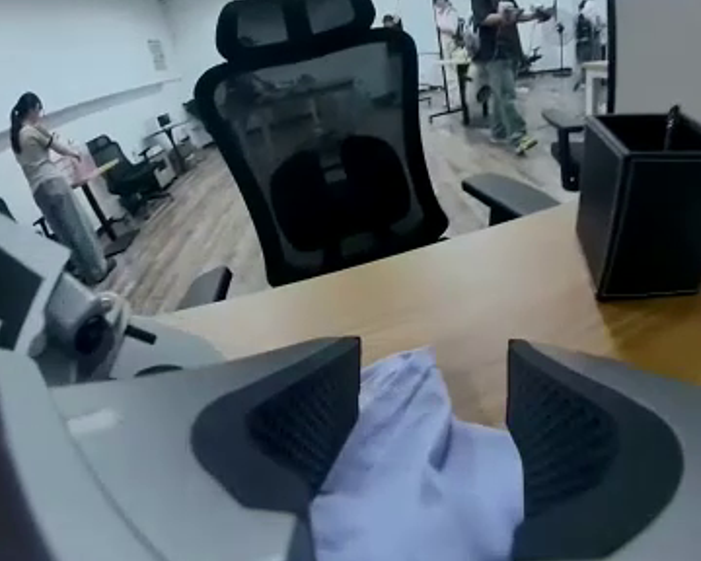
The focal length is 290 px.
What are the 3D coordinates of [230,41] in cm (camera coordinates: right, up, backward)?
(-29.6, 48.3, -51.1)

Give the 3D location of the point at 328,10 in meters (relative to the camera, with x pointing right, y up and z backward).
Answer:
(-0.093, 0.595, -0.506)

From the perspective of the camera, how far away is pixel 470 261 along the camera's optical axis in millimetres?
250

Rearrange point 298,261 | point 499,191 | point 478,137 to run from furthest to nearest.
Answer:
point 478,137, point 298,261, point 499,191

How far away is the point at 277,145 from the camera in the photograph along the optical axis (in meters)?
0.65

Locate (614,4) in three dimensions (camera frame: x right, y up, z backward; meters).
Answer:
(0.270, 0.286, -0.137)

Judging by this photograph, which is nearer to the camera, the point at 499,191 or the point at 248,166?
the point at 499,191

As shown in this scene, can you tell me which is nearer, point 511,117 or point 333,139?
point 333,139

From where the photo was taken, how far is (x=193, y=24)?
3.87 meters

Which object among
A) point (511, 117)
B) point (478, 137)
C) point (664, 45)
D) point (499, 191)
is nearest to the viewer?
point (664, 45)

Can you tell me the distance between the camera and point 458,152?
224.0 cm

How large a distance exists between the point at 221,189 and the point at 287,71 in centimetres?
297.9

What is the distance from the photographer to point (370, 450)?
168 millimetres

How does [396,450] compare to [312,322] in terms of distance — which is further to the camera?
[312,322]

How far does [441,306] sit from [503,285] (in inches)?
2.14

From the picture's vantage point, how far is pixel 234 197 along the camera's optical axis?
290.6 cm

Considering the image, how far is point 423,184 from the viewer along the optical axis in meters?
0.69

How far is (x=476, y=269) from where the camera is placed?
24.2 cm

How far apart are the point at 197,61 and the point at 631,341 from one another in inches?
248.40

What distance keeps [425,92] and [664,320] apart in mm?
4806

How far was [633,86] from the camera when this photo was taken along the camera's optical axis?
17.2 cm

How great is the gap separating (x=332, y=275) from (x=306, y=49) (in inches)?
22.81

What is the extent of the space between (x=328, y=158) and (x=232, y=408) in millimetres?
661
